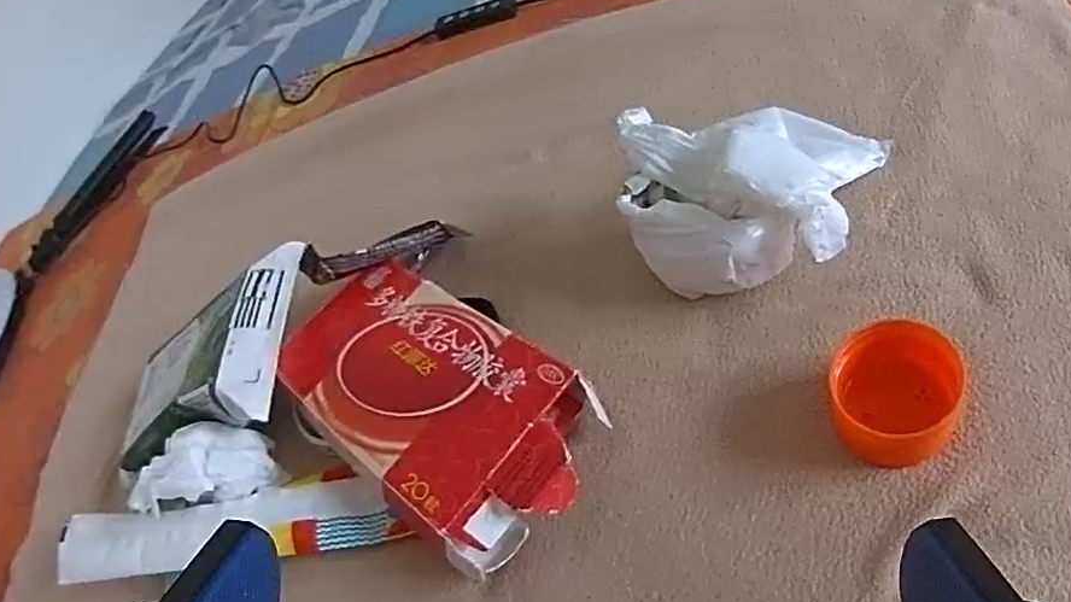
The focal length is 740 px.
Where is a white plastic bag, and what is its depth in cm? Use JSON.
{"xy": [749, 185], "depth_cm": 25.7}
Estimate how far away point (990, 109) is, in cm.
31.3
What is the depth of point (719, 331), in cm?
28.6
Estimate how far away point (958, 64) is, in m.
0.34
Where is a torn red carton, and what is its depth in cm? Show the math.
Pixel: (440, 403)
Endpoints: (371, 474), (517, 336)
Size in the image = sqrt((517 - 371)^2 + (474 - 336)^2) = 201 px
True size ≈ 7.7 cm
Depth = focal length * true size / size in the image = 740 * 7.7 / 201 = 28.3 cm
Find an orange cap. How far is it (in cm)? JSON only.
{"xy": [896, 381], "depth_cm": 24.3}
